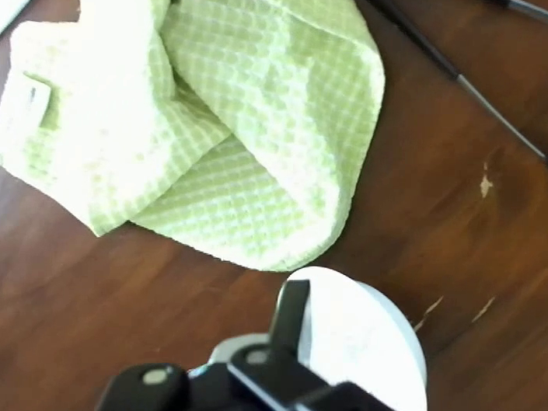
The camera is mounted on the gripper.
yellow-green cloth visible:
yes
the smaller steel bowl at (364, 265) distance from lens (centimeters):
no smaller steel bowl in view
